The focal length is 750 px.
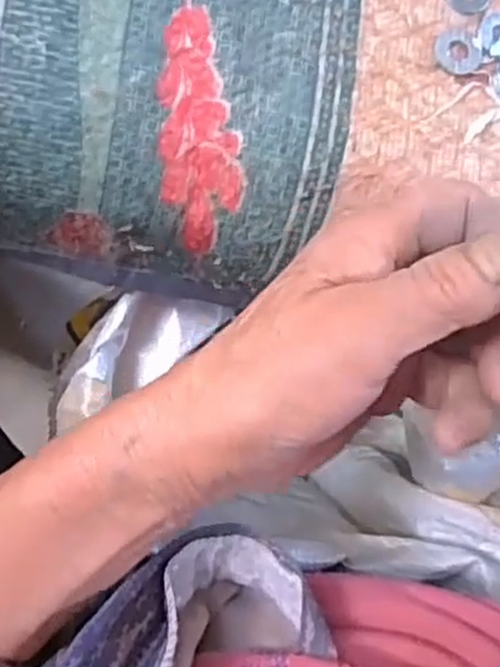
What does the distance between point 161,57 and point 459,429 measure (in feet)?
0.523

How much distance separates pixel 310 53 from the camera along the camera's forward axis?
10.47 inches

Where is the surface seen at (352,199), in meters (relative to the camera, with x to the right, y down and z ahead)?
(0.038, -0.051, 0.280)

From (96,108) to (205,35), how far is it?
0.048 m

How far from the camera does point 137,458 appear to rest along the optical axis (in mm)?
226

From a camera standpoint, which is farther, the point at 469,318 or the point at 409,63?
the point at 409,63

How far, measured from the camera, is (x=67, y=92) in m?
0.247

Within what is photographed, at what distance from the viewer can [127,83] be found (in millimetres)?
251

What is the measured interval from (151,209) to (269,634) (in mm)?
171

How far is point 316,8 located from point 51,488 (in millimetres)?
191

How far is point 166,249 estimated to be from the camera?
296 mm

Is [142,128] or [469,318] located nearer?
[469,318]

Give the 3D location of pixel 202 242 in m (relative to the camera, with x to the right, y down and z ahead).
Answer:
(-0.019, -0.036, 0.286)

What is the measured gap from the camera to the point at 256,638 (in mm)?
307

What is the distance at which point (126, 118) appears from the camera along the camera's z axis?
0.830ft

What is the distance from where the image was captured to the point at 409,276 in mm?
222

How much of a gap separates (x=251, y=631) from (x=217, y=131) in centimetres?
19.4

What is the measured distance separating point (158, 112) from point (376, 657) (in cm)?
23.2

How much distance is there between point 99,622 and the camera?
0.250 metres

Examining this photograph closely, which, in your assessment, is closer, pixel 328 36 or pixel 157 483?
pixel 157 483

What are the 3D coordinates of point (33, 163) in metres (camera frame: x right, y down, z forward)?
(-0.078, -0.061, 0.256)
